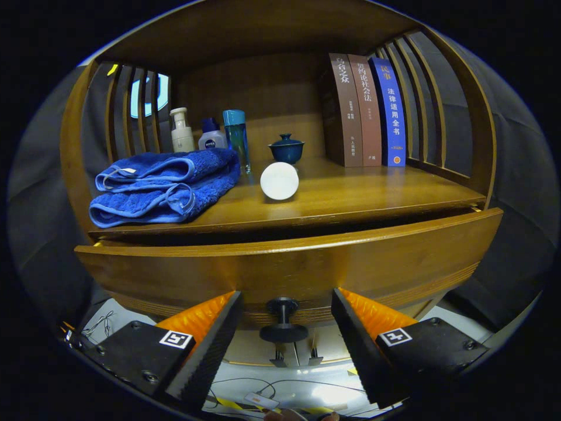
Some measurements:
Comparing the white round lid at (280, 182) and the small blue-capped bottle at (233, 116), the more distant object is the small blue-capped bottle.
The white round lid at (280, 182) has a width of 35 mm.
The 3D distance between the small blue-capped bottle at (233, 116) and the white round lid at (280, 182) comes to 219 mm.
